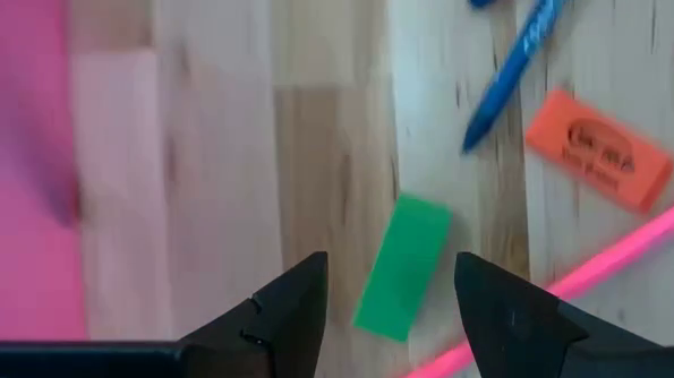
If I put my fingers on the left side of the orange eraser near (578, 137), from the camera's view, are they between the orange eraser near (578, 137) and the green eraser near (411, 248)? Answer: yes
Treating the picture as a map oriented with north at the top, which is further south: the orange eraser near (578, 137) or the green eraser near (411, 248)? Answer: the green eraser
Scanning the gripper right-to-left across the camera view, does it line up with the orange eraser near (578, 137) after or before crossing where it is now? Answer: before
